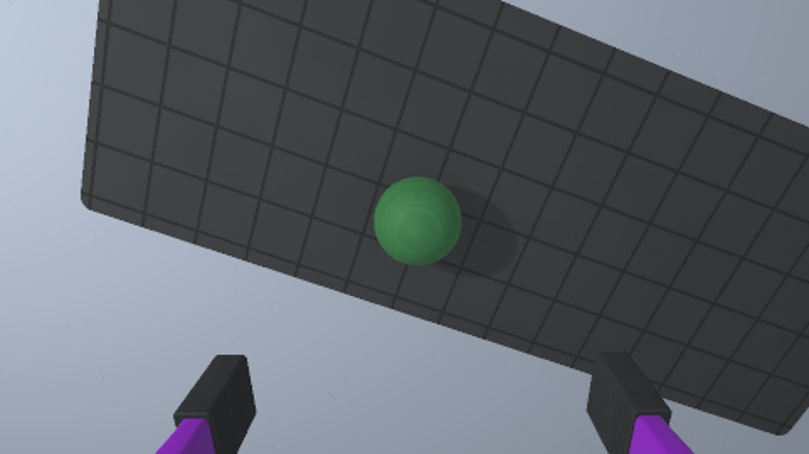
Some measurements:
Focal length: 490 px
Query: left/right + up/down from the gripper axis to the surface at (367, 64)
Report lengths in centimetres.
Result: Left: 3.5 centimetres, then up: 8.1 centimetres.
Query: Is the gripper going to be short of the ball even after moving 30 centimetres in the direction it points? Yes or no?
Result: No.
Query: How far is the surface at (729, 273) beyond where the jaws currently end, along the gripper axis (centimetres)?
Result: Approximately 25.2 centimetres.
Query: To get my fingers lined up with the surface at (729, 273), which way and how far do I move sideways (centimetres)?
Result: Right: 24.3 centimetres.
